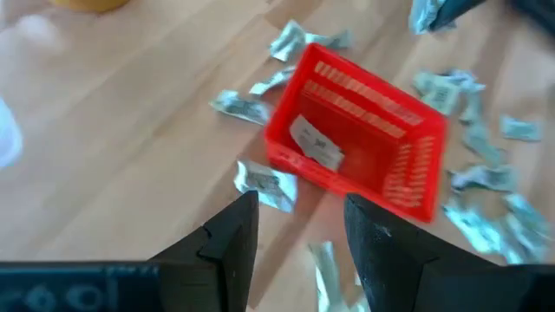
Question: Tell me the distance from the viewpoint to pixel [469, 133].
a. 13.7 inches
b. 23.0 inches
Answer: a

Question: Tell me the distance from the viewpoint to pixel [315, 109].
a. 7.8 inches
b. 17.7 inches
c. 26.6 inches
d. 11.8 inches
Answer: d

Question: Tell me the distance from the viewpoint to pixel [329, 227].
a. 20.5 inches
b. 5.0 inches
c. 41.4 inches
d. 10.2 inches
Answer: d

Question: Tell me the distance from the viewpoint to pixel [68, 106].
a. 14.0 inches
b. 9.1 inches
Answer: b

Question: Tell me the distance from the viewpoint to pixel [267, 165].
a. 10.3 inches
b. 3.5 inches
c. 6.0 inches
Answer: a

Question: Tell me the distance from the viewpoint to pixel [408, 75].
a. 14.1 inches
b. 23.8 inches
c. 5.0 inches
d. 8.4 inches
Answer: a

Question: Where along the depth axis is pixel [270, 74], counting from the camera?
a. 37.3 inches
b. 25.4 inches
c. 17.3 inches
d. 11.8 inches
Answer: d

Question: Could you tell me how far apart pixel [329, 227] and pixel [267, 165] really are?
a. 4.6 inches
b. 3.2 inches
Answer: b

